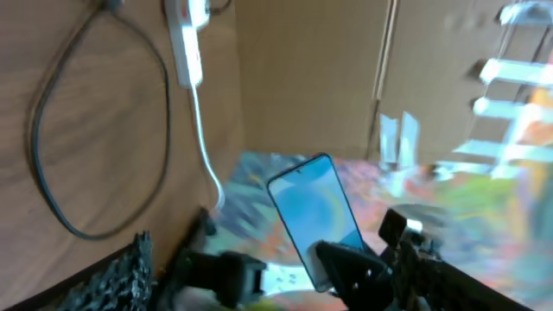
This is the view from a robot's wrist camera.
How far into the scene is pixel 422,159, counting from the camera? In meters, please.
0.984 meters.

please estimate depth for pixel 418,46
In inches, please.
31.8 inches.

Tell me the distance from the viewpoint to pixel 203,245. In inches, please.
24.0 inches.

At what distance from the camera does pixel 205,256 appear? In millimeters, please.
507 millimeters.

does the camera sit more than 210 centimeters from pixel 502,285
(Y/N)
N.

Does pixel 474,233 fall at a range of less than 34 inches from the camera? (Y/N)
N.

